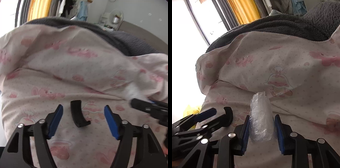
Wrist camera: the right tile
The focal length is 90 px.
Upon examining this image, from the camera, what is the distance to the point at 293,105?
15.8cm

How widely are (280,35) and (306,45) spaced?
7.8 centimetres

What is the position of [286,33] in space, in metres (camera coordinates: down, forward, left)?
(-0.135, 0.213, -0.077)

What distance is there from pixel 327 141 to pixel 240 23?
1.963 metres

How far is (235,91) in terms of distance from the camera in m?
0.285

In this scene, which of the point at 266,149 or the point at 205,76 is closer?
the point at 266,149

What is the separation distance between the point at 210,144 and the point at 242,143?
1.16 inches

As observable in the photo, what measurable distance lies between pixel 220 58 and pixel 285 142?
0.293 m

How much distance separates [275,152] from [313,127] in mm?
75

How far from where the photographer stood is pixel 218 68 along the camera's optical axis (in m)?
0.315

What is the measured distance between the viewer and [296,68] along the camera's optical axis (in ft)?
0.445

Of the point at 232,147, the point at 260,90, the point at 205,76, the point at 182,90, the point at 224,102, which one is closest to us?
the point at 232,147

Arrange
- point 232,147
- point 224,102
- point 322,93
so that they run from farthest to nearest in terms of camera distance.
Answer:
point 224,102 → point 322,93 → point 232,147

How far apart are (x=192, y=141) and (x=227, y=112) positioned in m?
0.115

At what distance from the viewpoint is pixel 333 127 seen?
0.328 feet

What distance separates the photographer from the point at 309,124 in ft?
0.428

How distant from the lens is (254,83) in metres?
0.201

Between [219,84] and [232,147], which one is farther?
[219,84]

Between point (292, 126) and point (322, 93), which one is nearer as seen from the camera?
point (322, 93)

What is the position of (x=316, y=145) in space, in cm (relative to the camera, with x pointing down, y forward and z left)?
(5.1, 5.4, -5.0)

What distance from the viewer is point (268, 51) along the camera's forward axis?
19.8 cm

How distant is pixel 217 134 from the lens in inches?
6.92

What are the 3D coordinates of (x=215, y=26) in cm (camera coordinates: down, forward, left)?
(-150.5, 192.1, 107.0)
